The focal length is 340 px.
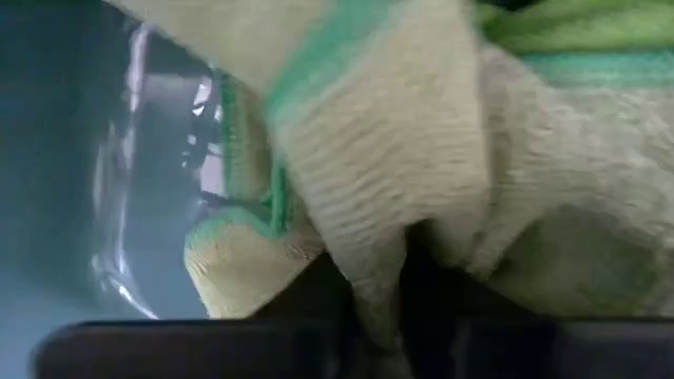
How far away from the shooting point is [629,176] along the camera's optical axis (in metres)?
0.073

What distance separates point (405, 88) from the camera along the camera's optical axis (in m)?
0.071

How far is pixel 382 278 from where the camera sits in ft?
0.261

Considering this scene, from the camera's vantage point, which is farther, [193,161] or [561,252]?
[193,161]

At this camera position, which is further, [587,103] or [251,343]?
[587,103]

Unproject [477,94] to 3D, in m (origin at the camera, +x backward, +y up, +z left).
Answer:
(-0.074, 0.021, -0.029)

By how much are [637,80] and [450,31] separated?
0.043 meters

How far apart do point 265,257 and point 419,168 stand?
0.177 feet

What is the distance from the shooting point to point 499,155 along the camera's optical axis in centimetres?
7.8

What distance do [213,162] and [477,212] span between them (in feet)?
0.274

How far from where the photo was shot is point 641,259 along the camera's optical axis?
0.076 m

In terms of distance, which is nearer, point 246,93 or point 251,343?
point 251,343

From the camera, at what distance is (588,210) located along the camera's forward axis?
0.253 ft

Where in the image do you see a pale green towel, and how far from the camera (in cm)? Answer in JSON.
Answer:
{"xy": [421, 157], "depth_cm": 7.4}

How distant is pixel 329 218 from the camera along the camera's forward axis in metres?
0.075

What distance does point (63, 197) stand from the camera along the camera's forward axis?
0.116 metres

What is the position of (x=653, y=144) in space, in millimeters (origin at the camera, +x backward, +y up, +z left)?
(-74, 10, -68)

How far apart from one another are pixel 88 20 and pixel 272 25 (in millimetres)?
68
